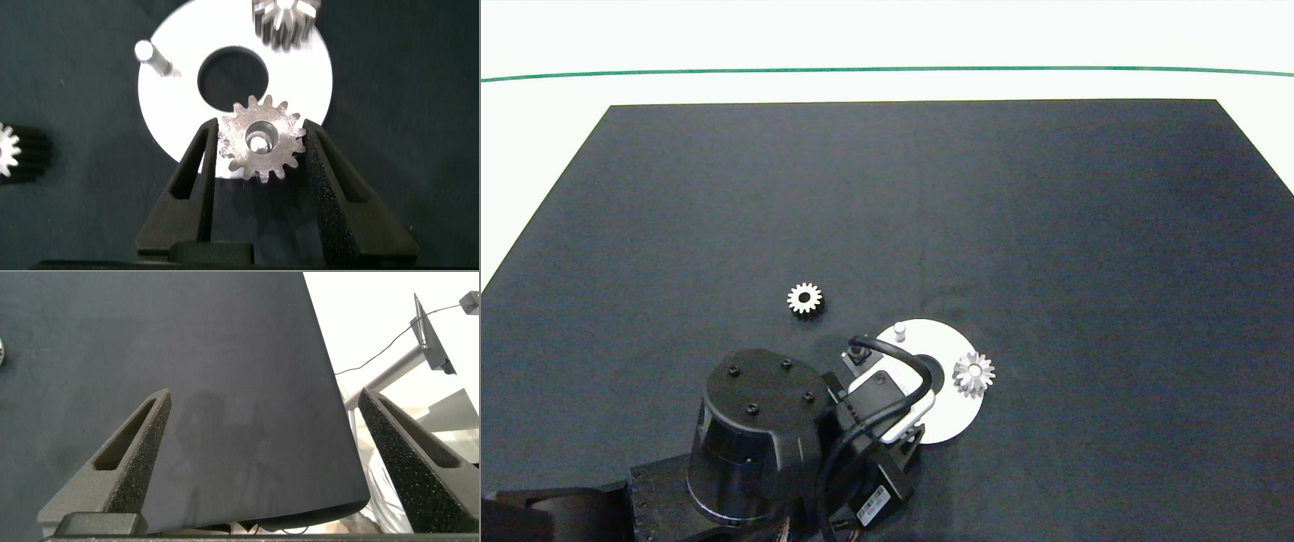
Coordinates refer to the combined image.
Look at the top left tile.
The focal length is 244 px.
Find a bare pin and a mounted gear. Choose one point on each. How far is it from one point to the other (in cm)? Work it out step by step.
Bare pin: at (146, 54), depth ≈ 15.1 cm
Mounted gear: at (284, 22), depth ≈ 14.8 cm
Difference across the image ≈ 8.8 cm
Depth difference = 15.1 - 14.8 = 0.3 cm
Total distance = √(difference across the image² + depth difference²) = √(8.8² + 0.3²) = 8.8 cm
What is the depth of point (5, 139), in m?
0.16
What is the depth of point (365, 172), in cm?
16.7
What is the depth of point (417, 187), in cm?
16.3
